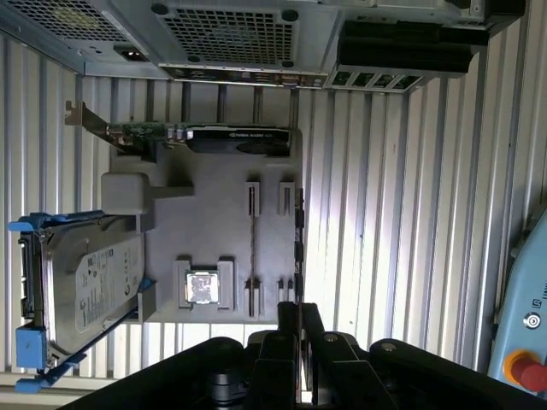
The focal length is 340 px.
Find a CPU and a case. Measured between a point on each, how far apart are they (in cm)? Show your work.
CPU: pixel (202, 286), depth ~ 36.1 cm
Case: pixel (231, 38), depth ~ 24.5 cm
Gap across the image ~ 21.2 cm
Depth gap = 36.1 - 24.5 = 11.6 cm
Straight-line distance = sqrt(gap across the image**2 + depth gap**2) = sqrt(21.2**2 + 11.6**2) = 24.2 cm
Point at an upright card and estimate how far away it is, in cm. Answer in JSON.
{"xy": [231, 137], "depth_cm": 28.8}
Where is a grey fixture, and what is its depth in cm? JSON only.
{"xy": [214, 222], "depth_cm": 36.7}
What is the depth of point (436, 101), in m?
0.358
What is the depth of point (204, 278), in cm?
36.0
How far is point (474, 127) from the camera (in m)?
0.361
